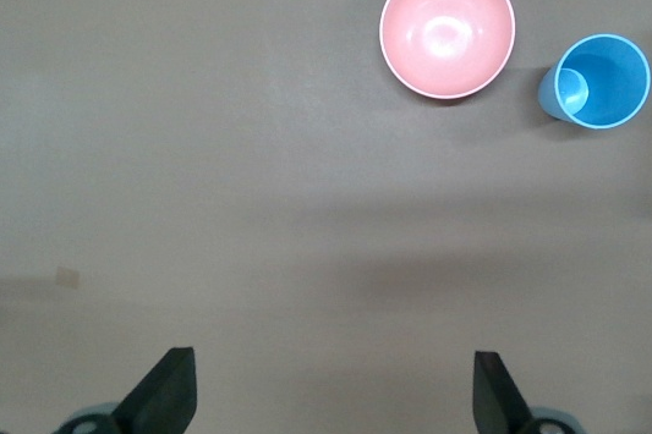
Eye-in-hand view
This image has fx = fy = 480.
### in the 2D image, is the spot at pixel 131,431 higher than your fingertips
No.

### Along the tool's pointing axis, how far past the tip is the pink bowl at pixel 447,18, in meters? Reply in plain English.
Moving straight along its axis, the tool tip reaches the level of the pink bowl at pixel 447,18 after 0.374 meters.

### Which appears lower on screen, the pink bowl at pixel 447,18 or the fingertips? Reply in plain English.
The fingertips are lower in the picture.

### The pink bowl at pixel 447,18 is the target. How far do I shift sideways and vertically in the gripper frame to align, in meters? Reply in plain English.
The sideways and vertical offset from the gripper's axis to the pink bowl at pixel 447,18 is 0.098 meters to the right and 0.203 meters up.

